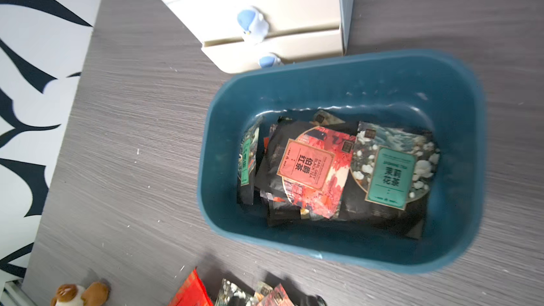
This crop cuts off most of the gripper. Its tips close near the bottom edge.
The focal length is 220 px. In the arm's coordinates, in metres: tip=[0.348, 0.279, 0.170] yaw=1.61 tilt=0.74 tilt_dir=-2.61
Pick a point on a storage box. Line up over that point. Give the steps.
Storage box: at (454, 121)
Spot straight below the gripper: (336, 255)
Offset right in the image ≈ 0.109 m
Offset up in the image ≈ 0.115 m
Image right, in the arm's axes = (cos(yaw), sin(yaw)) = (cos(1.61), sin(1.61)) = (-0.039, 0.999)
Image up, in the arm's axes = (-sin(yaw), cos(yaw)) = (-0.999, -0.039)
Move = offset right · image right + offset up · image up = 0.109 · (-0.039, 0.999) + 0.115 · (-0.999, -0.039) = (-0.119, 0.104) m
Goal = tip + move = (0.348, 0.279) + (-0.119, 0.104) = (0.229, 0.383) m
Length of the move = √((-0.119)² + 0.104²) = 0.158 m
Lined up already (within 0.02 m)? 0.158 ≥ 0.02, so no
